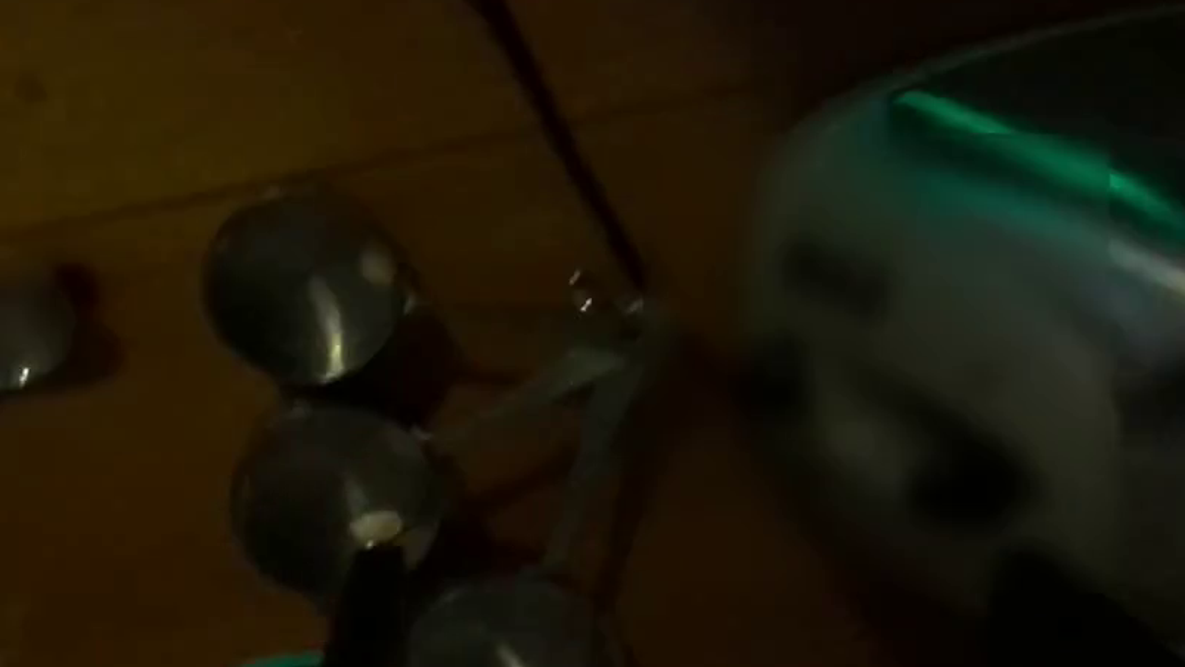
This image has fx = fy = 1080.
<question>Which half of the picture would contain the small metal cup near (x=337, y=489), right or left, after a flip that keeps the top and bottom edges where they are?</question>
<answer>right</answer>
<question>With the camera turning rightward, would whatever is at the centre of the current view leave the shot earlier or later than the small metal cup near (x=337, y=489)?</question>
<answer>later</answer>
